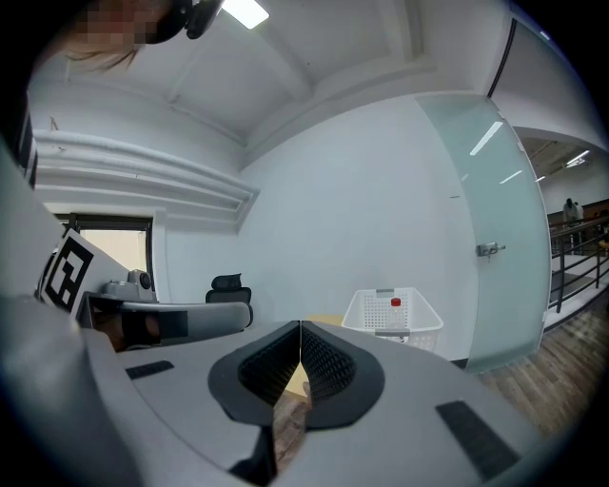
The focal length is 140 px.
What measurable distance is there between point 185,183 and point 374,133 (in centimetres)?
180.1

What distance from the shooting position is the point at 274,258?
1522 mm

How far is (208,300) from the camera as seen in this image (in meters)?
1.238

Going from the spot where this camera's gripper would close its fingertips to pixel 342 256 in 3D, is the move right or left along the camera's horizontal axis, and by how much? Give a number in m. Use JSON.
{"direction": "right", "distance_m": 0.334}

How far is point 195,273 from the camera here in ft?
4.269

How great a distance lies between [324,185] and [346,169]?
239 mm

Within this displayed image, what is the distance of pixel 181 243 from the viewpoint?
121.8 cm

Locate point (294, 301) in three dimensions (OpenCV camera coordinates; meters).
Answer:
(-0.083, 0.531, 1.408)

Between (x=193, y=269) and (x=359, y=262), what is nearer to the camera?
(x=359, y=262)

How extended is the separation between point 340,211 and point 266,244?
86.3 centimetres

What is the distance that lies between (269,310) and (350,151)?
1.834 m

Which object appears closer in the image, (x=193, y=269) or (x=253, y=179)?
(x=193, y=269)

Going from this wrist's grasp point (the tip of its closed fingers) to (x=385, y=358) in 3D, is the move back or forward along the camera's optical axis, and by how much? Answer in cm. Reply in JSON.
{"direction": "back", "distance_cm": 5.2}

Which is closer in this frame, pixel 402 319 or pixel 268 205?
pixel 402 319

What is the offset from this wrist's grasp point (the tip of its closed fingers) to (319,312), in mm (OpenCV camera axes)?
(161, 534, 1171)

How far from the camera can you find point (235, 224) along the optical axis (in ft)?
6.013

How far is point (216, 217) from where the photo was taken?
1614 millimetres

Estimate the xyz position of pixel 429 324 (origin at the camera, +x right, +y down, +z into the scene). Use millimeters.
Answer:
(353, 209, 296)

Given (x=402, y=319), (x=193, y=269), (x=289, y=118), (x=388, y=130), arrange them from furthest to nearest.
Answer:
1. (x=289, y=118)
2. (x=193, y=269)
3. (x=388, y=130)
4. (x=402, y=319)

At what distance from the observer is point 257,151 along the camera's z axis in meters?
1.808

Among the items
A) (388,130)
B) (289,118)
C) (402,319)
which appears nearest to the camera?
(402,319)

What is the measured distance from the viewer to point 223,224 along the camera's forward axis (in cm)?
167.5

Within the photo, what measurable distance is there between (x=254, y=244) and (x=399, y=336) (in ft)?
5.357

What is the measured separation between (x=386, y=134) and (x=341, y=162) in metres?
0.475

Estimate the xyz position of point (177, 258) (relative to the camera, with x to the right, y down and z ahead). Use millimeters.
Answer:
(-1243, 85, 1166)

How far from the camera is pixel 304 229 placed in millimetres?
1338

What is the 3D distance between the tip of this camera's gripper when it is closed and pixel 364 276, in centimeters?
110.5
